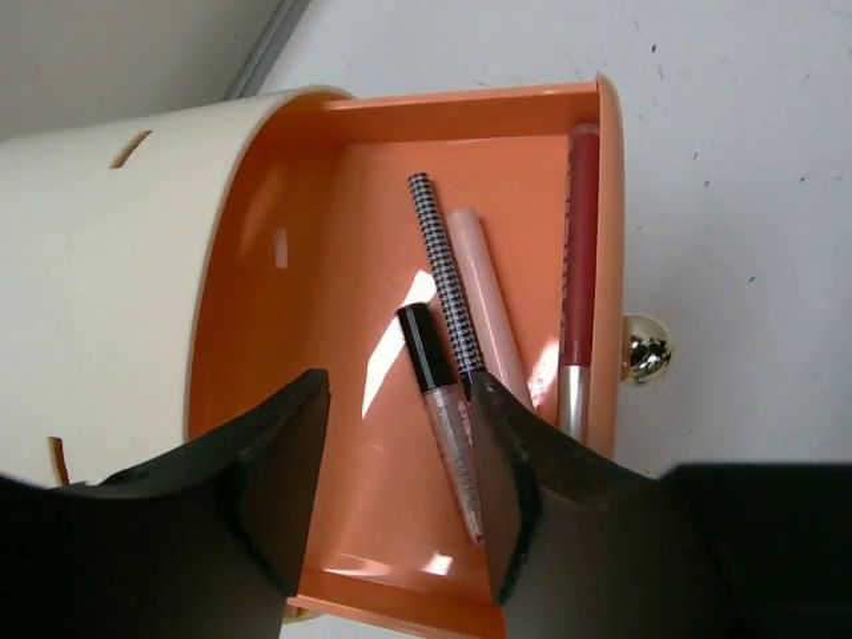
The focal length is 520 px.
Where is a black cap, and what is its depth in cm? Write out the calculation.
Position in the image: (424, 345)
Edges: (412, 304), (438, 386)
Size in the image = √((438 − 412)² + (386 − 304)²) = 86 px
Physical size ≈ 3.3 cm
Depth = focal length × physical size / size in the image = 520 × 3.3 / 86 = 20.0 cm
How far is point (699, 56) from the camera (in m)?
0.367
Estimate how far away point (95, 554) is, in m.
0.050
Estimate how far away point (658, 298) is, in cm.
34.6
